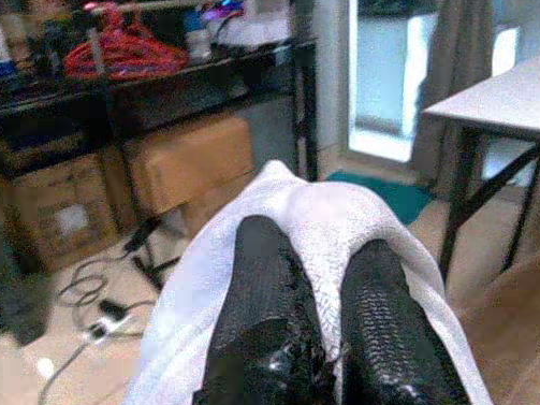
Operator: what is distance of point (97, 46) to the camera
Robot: The estimated depth of point (97, 46) from the camera is 1.085 m.
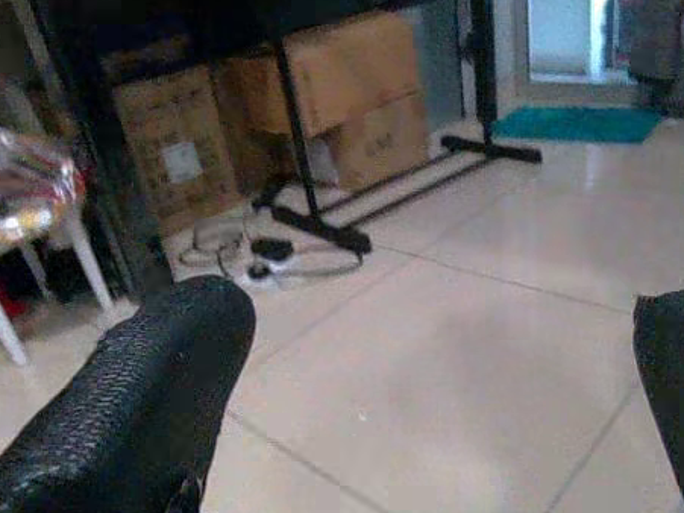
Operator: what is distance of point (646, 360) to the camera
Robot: The estimated depth of point (646, 360) from the camera is 0.097 m.
